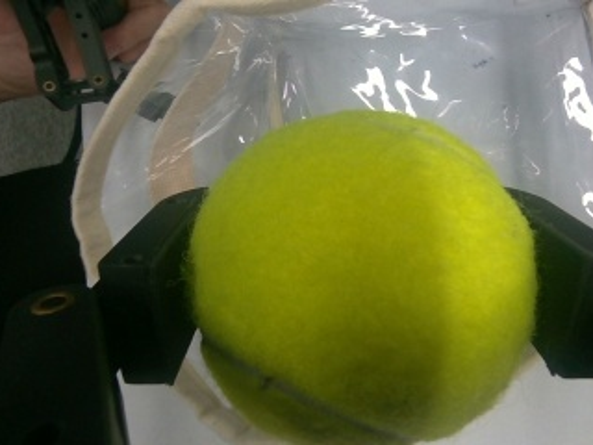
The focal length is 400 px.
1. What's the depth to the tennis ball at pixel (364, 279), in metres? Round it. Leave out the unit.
0.06
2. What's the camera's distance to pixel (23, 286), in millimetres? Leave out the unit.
427
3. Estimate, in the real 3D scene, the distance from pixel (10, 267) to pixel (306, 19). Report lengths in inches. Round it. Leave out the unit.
15
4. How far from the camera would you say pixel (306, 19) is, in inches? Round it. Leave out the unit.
12
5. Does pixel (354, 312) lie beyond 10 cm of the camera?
no
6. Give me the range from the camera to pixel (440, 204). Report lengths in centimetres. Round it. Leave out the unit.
7
